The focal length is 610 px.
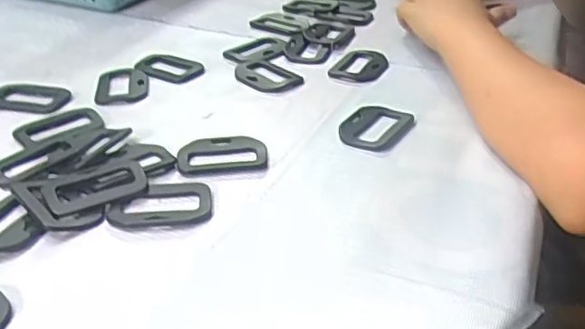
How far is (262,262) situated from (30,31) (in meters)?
0.43

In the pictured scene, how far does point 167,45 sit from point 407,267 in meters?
0.36

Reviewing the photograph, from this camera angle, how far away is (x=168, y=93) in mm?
508

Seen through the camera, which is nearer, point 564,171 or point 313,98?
point 564,171

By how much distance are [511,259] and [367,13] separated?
1.290 feet

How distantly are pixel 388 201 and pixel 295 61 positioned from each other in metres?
0.22

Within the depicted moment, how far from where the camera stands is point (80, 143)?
0.43m

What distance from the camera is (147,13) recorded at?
672mm

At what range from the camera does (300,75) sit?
0.53 metres

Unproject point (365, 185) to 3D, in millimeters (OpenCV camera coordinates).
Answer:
(47, 14, 394)

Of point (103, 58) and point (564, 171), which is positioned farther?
point (103, 58)

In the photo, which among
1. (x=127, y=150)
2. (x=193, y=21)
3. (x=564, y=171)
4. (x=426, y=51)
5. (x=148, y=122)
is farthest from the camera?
(x=193, y=21)

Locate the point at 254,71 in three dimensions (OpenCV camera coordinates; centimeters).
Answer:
(-3.3, -8.0, 53.0)

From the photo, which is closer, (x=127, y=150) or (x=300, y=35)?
(x=127, y=150)

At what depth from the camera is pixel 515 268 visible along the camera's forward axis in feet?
1.07

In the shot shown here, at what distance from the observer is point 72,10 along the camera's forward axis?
0.67m

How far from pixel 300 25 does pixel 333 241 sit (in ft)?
1.12

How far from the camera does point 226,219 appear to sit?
0.37 m

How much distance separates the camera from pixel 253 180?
1.317 ft

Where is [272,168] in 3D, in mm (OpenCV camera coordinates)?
(-14, 3, 414)

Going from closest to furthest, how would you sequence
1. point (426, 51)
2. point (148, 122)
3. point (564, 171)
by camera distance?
point (564, 171), point (148, 122), point (426, 51)

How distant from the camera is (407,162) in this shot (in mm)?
416

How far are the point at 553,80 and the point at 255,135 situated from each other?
0.678 ft
